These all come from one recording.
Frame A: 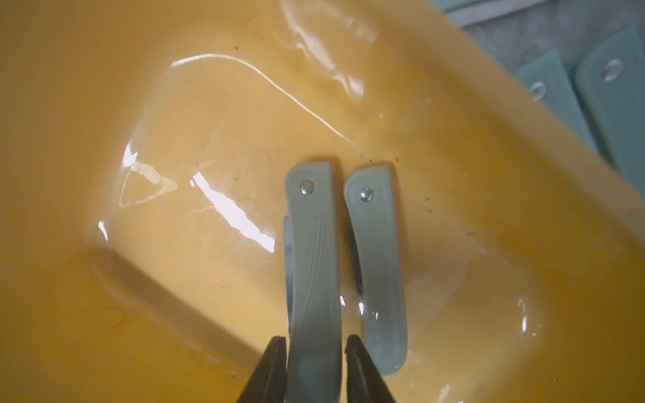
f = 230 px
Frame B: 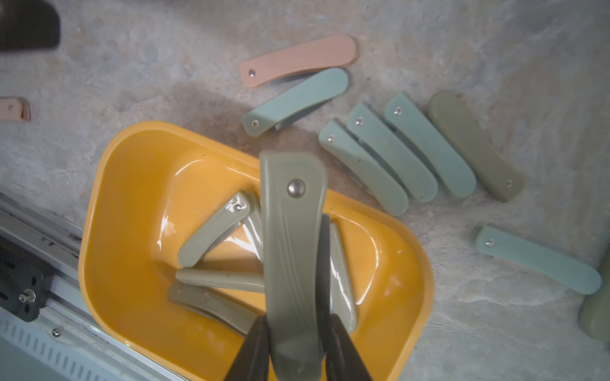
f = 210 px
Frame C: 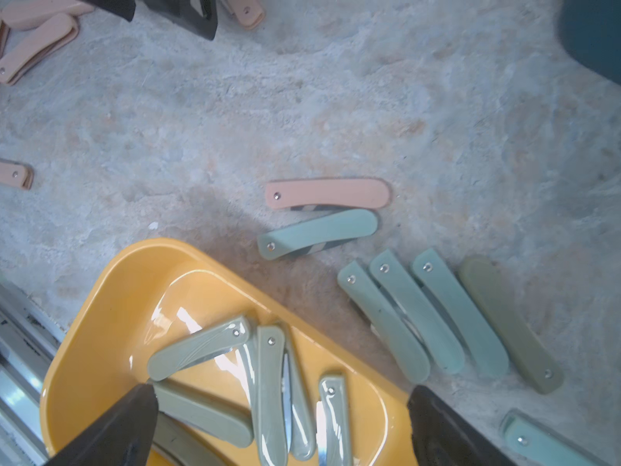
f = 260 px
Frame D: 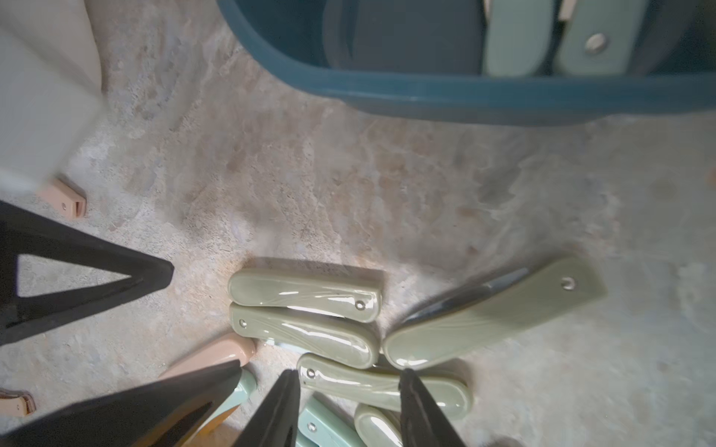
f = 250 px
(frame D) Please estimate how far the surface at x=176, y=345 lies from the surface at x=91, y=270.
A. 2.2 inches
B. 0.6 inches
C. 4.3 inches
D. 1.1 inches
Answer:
C
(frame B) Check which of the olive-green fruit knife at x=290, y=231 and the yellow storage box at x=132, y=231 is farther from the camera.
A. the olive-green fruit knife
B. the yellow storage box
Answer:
B
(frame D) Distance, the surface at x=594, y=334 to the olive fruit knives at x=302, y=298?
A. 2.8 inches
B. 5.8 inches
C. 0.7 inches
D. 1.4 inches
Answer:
B
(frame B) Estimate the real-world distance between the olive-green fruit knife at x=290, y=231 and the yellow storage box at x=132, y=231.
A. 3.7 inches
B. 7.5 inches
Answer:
B
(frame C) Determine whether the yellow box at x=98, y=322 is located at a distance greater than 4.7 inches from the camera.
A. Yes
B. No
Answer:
A
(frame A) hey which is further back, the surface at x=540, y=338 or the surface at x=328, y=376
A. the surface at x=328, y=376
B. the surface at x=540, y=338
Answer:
B
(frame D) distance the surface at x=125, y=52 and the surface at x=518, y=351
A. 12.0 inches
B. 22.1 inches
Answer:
A
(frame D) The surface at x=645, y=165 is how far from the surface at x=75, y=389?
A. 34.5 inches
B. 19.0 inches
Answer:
B
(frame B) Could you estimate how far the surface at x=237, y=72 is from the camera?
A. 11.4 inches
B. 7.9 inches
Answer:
B
